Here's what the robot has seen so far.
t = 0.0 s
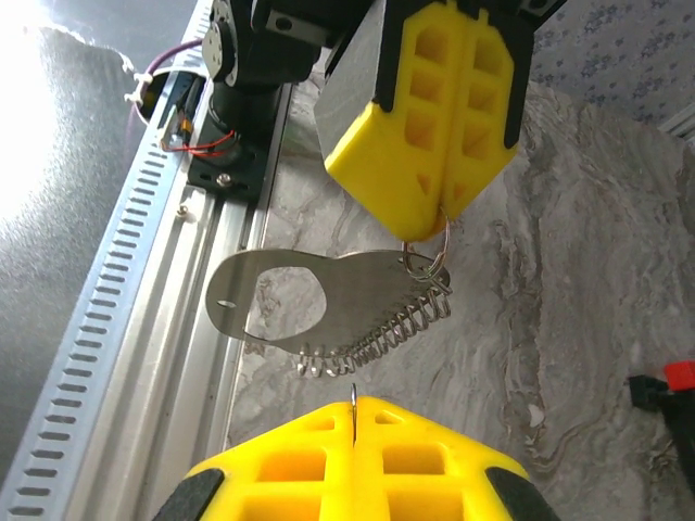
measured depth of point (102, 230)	357 millimeters
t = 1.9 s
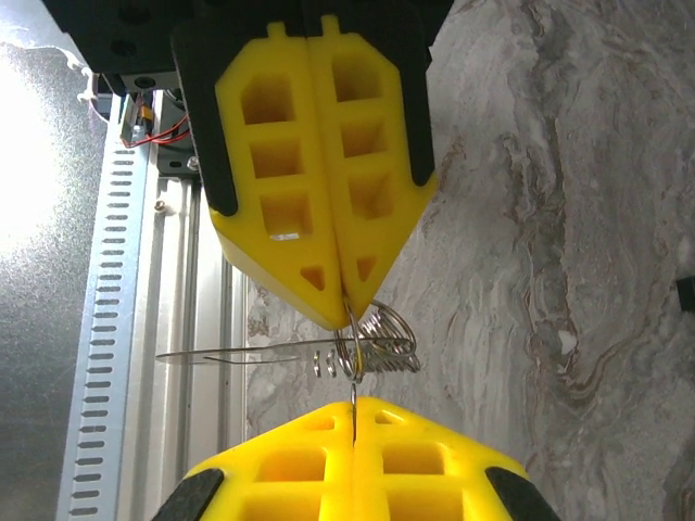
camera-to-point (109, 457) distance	314 millimeters
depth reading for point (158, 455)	319 millimeters
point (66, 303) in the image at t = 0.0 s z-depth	325 millimeters
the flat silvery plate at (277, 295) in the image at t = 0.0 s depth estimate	382 millimeters
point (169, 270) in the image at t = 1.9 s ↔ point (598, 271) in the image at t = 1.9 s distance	407 millimeters
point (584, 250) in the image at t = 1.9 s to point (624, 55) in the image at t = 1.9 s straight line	280 millimeters
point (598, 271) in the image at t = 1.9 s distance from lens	420 millimeters
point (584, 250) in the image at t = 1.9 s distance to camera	425 millimeters
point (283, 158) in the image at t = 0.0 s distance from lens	451 millimeters
